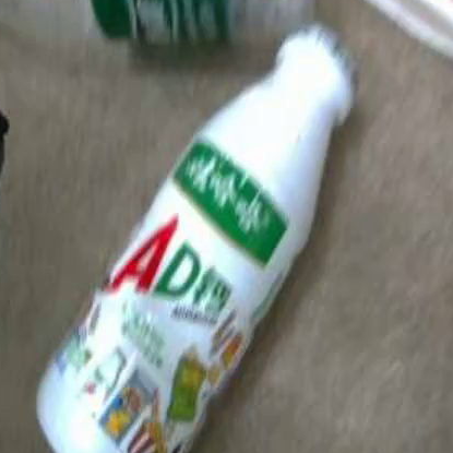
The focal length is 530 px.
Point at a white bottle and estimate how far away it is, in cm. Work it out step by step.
Pixel: (158, 338)
Edges: (142, 222), (273, 297)
Size in the image = √((273 - 142)² + (297 - 222)²) = 151 px
Actual size ≈ 4.9 cm
Distance from the camera = focal length × actual size / size in the image = 530 × 4.9 / 151 = 17.2 cm
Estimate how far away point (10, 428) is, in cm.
18.0
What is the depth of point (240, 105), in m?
0.194
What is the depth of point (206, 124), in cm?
19.9
